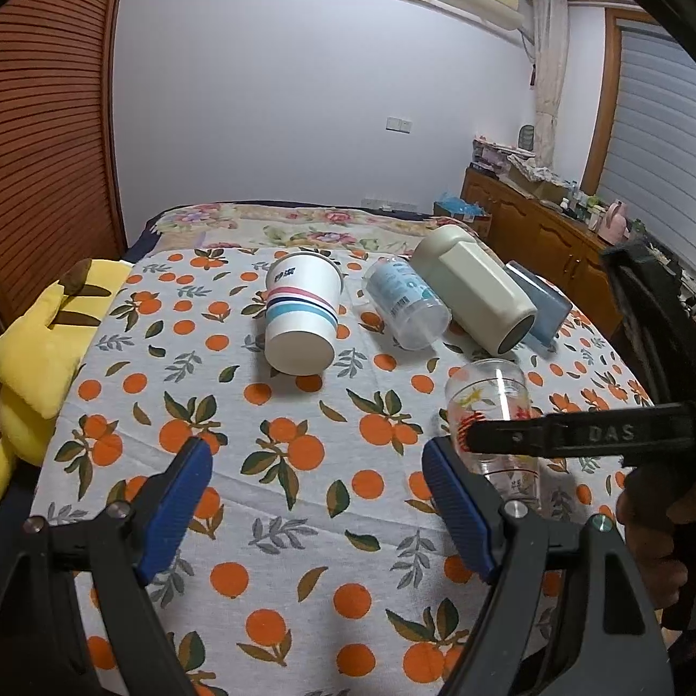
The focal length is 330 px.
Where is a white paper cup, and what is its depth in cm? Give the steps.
Pixel: (302, 284)
Edges: (267, 313), (336, 314)
Span in pixels = √((336 − 267)² + (314 − 313)²) = 69 px
True span ≈ 5.3 cm
Distance = focal length × true span / span in pixels = 330 × 5.3 / 69 = 25.3 cm
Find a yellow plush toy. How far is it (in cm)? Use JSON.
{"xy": [36, 357], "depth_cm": 31.2}
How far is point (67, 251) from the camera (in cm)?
67.4
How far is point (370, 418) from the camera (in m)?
0.23
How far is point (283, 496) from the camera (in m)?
0.18
